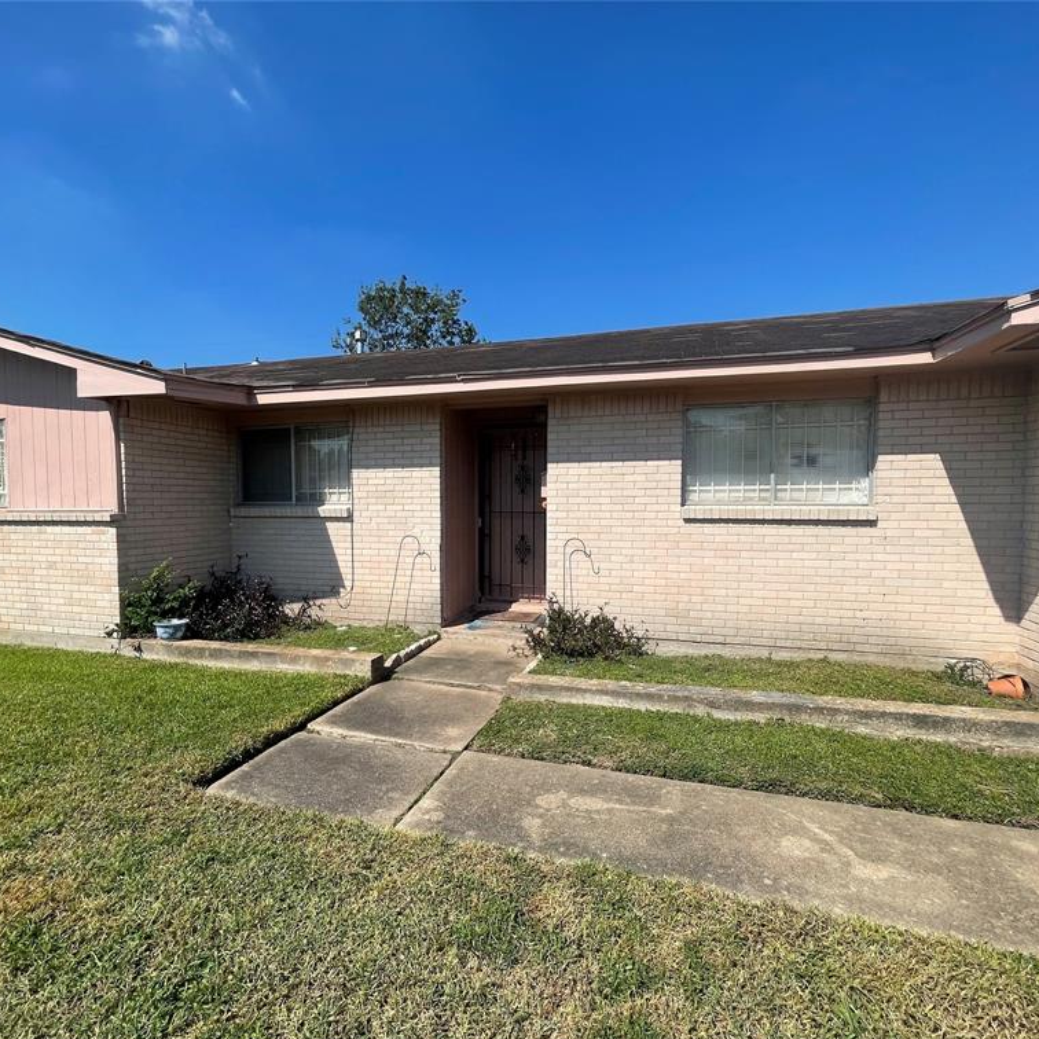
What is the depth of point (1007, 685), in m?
4.78
